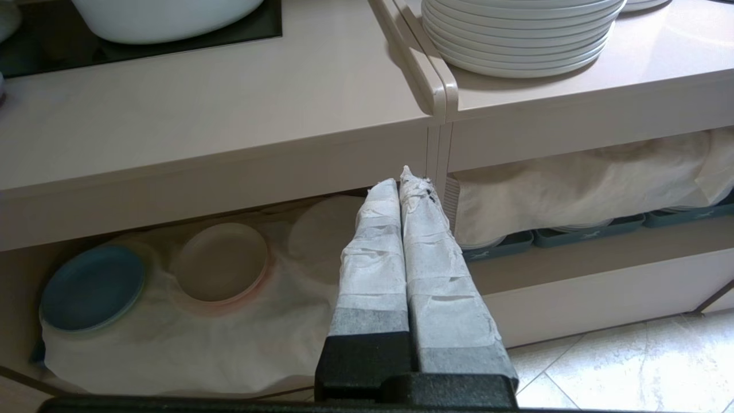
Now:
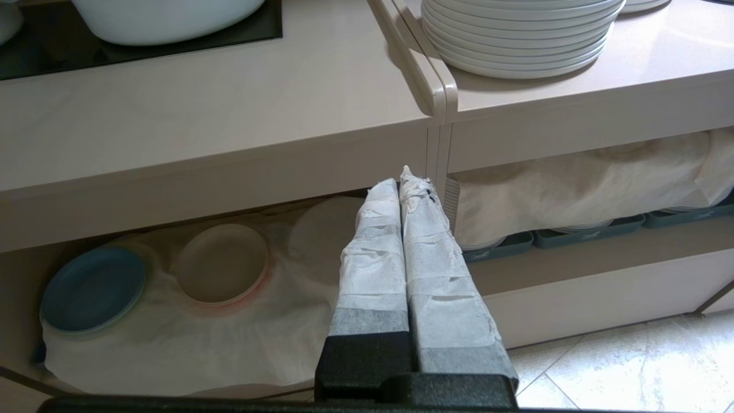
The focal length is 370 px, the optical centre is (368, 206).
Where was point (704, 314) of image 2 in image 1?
[703, 313]
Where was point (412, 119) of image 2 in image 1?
[412, 118]
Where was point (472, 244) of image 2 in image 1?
[472, 243]
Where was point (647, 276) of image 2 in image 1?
[646, 275]
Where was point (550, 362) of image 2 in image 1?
[550, 361]
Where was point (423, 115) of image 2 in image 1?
[423, 114]
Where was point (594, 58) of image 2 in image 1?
[595, 57]
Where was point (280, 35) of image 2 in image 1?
[279, 34]
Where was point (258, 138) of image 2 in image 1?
[258, 137]
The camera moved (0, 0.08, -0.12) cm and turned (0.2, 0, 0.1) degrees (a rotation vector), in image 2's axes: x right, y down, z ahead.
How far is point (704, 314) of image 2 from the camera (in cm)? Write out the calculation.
Match in image 1: (703, 313)
Lens distortion: small
Corrected for the turn = (703, 313) rotated by (-0.2, 0, -0.1) degrees = (704, 314)
Disparity in x = 704 - 704 = 0 px, too small to triangulate
Depth by eye ≈ 111.8 cm
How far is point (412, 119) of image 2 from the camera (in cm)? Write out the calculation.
Match in image 1: (412, 118)
Lens distortion: small
Corrected for the turn = (412, 118) rotated by (-0.2, 0, -0.1) degrees = (412, 119)
Disparity in x = 412 - 412 = 0 px, too small to triangulate
Depth by eye ≈ 40.9 cm
